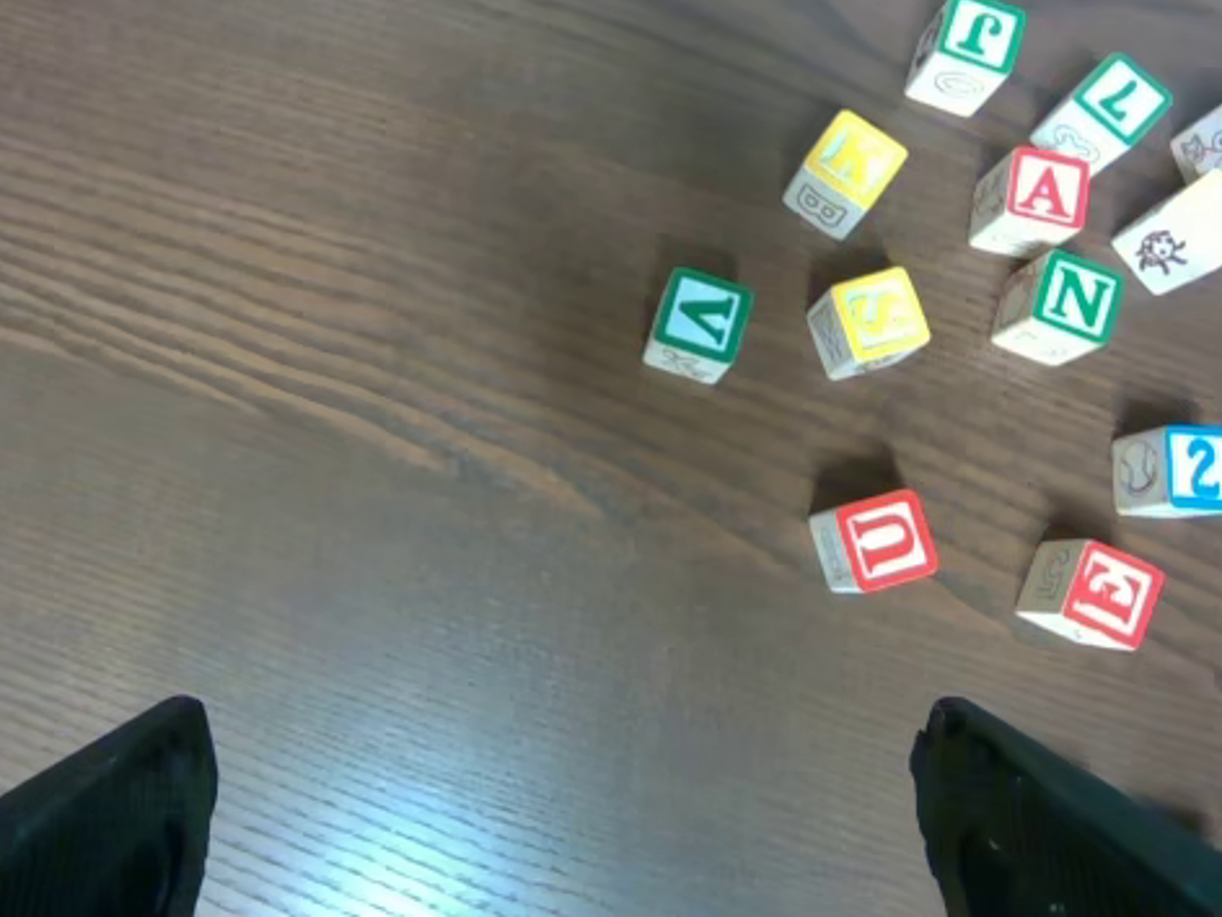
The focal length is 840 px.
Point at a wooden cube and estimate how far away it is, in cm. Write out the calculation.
Location: (876, 550)
Endpoints: (821, 559), (929, 529)
Span in the image = √((929 - 821)² + (559 - 529)²) = 112 px
True span ≈ 3.8 cm
Depth = focal length · true span / span in the image = 840 · 3.8 / 112 = 28.5 cm
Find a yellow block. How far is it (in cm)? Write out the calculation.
Location: (858, 156)
Endpoints: (824, 138), (888, 181)
Span in the image = √((888 - 824)² + (181 - 138)²) = 77 px
True span ≈ 2.9 cm
Depth = focal length · true span / span in the image = 840 · 2.9 / 77 = 31.6 cm
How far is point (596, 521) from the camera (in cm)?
32.0
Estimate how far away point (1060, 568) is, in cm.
30.0
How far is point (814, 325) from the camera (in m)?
0.327
